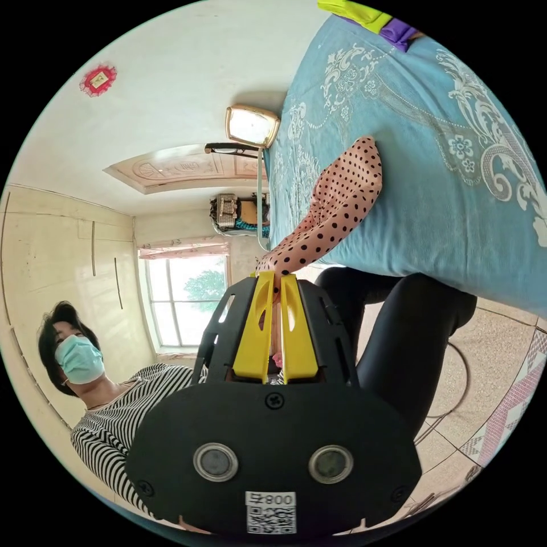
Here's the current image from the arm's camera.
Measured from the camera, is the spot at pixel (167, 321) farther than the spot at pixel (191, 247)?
yes

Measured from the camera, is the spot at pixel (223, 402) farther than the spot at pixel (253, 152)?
no

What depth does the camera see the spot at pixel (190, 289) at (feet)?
approx. 13.8 ft

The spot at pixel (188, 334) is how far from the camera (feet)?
approx. 14.8 ft

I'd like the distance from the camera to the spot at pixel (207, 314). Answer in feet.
approx. 14.6 ft

